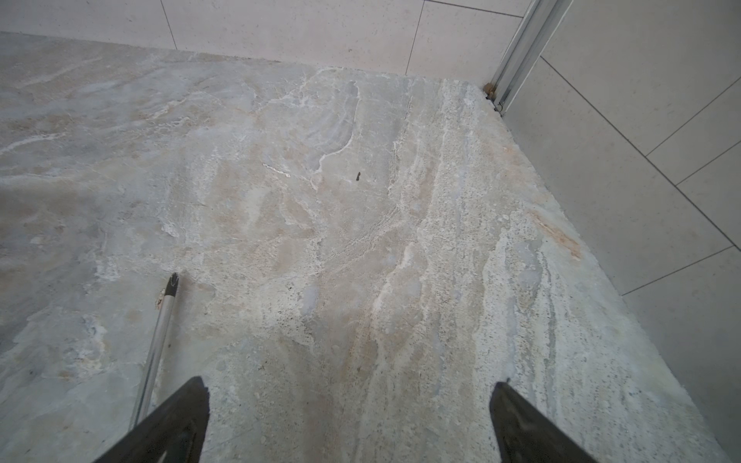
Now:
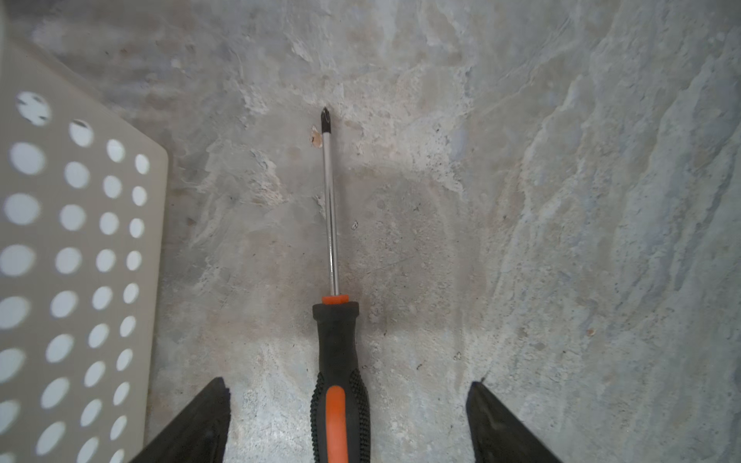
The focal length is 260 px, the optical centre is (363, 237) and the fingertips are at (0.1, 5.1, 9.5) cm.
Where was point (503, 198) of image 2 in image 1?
[355, 349]
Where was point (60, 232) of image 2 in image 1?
out of view
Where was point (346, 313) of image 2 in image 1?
out of view
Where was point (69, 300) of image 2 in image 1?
out of view
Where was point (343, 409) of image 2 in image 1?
out of view
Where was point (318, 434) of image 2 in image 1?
out of view
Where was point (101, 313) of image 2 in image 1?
out of view
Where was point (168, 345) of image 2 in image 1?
out of view
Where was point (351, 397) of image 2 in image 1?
out of view
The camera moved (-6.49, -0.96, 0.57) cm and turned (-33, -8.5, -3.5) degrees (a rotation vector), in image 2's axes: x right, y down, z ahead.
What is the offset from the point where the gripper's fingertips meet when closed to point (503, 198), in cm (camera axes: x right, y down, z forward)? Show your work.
In image 1: (355, 349)
Lens distortion: small
Without the rotation = (355, 349) rotated by (33, 8.5, 3.5) degrees = (392, 193)
Shift in x = 392 - 503 = -111 px
Pixels from centre = 392 - 363 = 29 px
Depth = (focal length * move right - pixels from centre * move ahead) / shift = (260 * (-6.49) - 29 * 0.57) / (-111) = (-1687.4 - 16.53) / (-111) = -1703.93 / (-111) = 15.4 cm
Right of the camera = (x - centre x) * depth / focal length = (503 - 363) * 15.4 / 260 = 8.3 cm
Down from the camera = (y - centre y) * depth / focal length = (198 - 237) * 15.4 / 260 = -2.3 cm
From the fingertips = (right, down, depth) - fingertips = (8.3, -2.3, 15.4) - (0.1, 5.1, 9.5) = (8.2, -7.4, 5.9) cm
Between the fingers? no
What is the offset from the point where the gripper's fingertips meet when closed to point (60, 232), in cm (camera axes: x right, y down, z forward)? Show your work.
In image 1: out of view, so can't triangulate
Depth: about 9.1 cm
Right of the camera = (x - centre x) * depth / focal length = (60 - 363) * 9.1 / 260 = -10.6 cm
Down from the camera = (y - centre y) * depth / focal length = (232 - 237) * 9.1 / 260 = -0.2 cm
From the fingertips = (right, down, depth) - fingertips = (-10.6, -0.2, 9.1) - (0.1, 5.1, 9.5) = (-10.7, -5.3, -0.4) cm
Between the fingers? no
